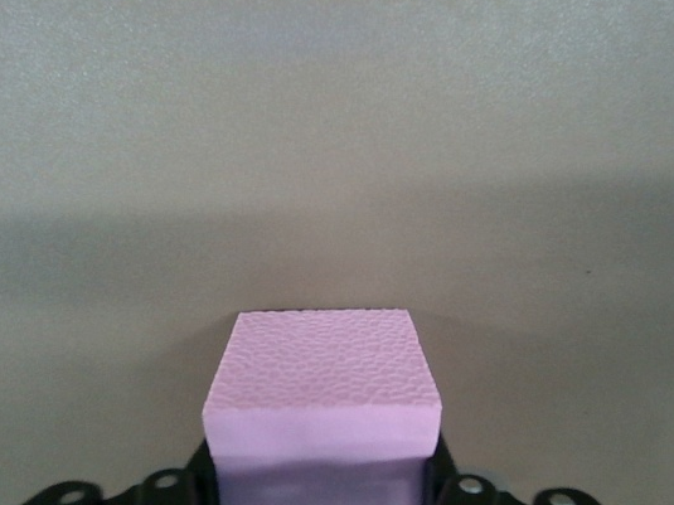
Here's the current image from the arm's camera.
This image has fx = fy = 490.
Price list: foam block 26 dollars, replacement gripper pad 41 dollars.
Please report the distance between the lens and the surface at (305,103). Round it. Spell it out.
sixteen centimetres
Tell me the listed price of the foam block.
The foam block is listed at 26 dollars.
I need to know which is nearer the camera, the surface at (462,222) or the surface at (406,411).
the surface at (406,411)
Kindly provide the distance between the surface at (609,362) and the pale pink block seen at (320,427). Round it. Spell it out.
twelve centimetres
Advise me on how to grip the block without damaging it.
Squeeze it gently on opposite sides, as it looks like foam that could dent.
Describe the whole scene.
A pale pink block with a dimpled top sits at the bottom centre, with black parts with holes in them on either side. Behind it is a plain greyish-beige surface crossed by soft shadows.
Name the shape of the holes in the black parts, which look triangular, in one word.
Round
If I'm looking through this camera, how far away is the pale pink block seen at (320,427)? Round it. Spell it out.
eleven centimetres
